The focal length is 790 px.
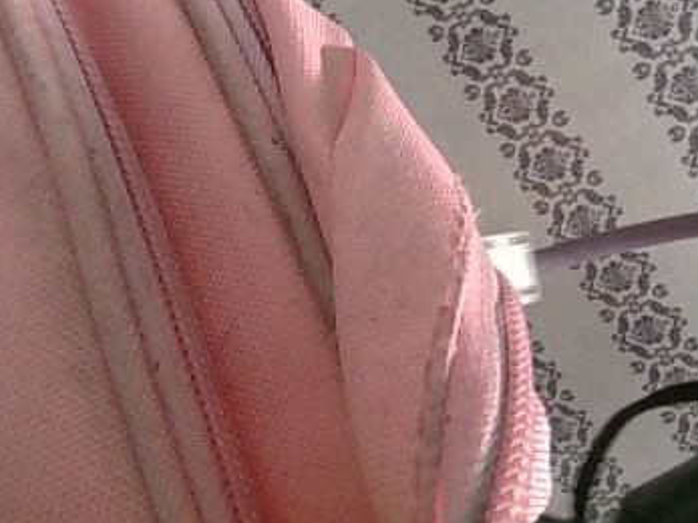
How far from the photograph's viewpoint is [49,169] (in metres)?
0.119

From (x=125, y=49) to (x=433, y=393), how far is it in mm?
80

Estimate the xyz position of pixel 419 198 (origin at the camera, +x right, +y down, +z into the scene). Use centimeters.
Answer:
(0.8, -0.7, 8.9)

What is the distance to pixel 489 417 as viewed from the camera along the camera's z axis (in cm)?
6.9

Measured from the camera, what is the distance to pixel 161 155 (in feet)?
0.396

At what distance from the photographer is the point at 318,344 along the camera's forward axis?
10.7 cm

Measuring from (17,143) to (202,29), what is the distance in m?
0.031

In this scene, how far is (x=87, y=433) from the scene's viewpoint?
109mm

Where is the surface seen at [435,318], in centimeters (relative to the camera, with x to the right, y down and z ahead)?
(0.9, 0.6, 7.8)

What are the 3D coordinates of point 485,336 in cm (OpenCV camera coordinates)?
(1.3, 0.7, 7.5)

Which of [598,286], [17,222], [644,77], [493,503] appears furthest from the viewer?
[598,286]

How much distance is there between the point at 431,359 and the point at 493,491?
1.4 centimetres

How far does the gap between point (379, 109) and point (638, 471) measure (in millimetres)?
748

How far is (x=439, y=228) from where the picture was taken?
3.31 inches

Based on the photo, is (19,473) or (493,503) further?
(19,473)

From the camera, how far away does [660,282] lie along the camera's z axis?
0.681 metres

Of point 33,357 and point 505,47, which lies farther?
point 505,47

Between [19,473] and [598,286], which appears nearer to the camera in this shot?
[19,473]

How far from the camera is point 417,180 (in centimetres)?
9.1

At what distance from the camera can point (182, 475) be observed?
0.350 ft

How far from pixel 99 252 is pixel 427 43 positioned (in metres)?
0.621

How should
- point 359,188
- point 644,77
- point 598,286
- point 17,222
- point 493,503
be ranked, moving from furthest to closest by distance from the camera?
point 598,286 → point 644,77 → point 17,222 → point 359,188 → point 493,503

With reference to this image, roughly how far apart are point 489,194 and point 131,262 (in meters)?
0.629
